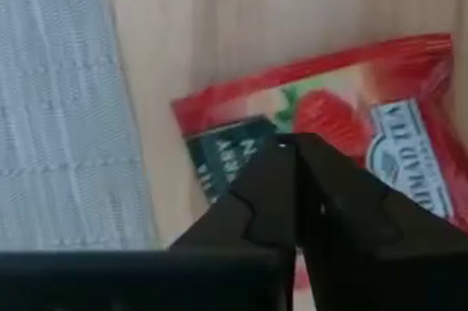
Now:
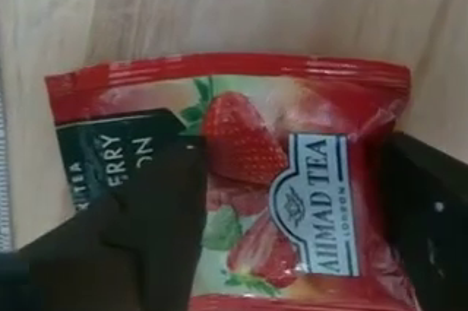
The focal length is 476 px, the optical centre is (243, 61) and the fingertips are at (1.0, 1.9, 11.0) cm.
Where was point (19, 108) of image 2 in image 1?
[151, 135]
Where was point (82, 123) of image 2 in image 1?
[202, 134]
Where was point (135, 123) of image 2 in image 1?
[240, 129]
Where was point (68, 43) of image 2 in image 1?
[179, 78]
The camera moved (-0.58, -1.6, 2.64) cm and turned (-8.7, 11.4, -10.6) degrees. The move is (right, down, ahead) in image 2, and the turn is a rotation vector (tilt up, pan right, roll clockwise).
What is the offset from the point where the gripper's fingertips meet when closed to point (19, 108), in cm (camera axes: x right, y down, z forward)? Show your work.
Match in image 1: (151, 135)
Lens distortion: small
Corrected for the turn = (151, 135) rotated by (8.7, -11.4, 10.6) degrees = (43, 36)
Disparity in y = 36 - 108 = -72 px
Pixels from centre = 36 - 61 = -25 px
Depth = (focal length * move down - pixels from centre * move ahead) / disparity = (476 * (-1.6) - (-25) * 2.64) / (-72) = (-761.6 - (-66)) / (-72) = -695.6 / (-72) = 9.7 cm
Right of the camera = (x - centre x) * depth / focal length = (19 - 243) * 9.7 / 476 = -4.6 cm
Down from the camera = (y - centre y) * depth / focal length = (108 - 61) * 9.7 / 476 = 1.0 cm
Offset = (right, down, depth) - fingertips = (-4.6, 1.0, 9.7) - (1.0, 1.9, 11.0) = (-5.6, -0.9, -1.3) cm
Is that point where the fingertips would close? no
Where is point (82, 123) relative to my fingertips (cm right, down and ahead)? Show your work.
Match in image 1: (202, 134)
Lens distortion: small
Corrected for the turn = (202, 134) rotated by (8.7, -11.4, 10.6) degrees = (98, 45)
Disparity in y = 45 - 123 = -78 px
Pixels from centre = 45 - 61 = -16 px
Depth = (focal length * move down - pixels from centre * move ahead) / disparity = (476 * (-1.6) - (-16) * 2.64) / (-78) = (-761.6 - (-42.24)) / (-78) = -719.36 / (-78) = 9.2 cm
Right of the camera = (x - centre x) * depth / focal length = (82 - 243) * 9.2 / 476 = -3.1 cm
Down from the camera = (y - centre y) * depth / focal length = (123 - 61) * 9.2 / 476 = 1.2 cm
Offset = (right, down, depth) - fingertips = (-3.1, 1.2, 9.2) - (1.0, 1.9, 11.0) = (-4.1, -0.7, -1.8) cm
Is that point where the fingertips would close? maybe
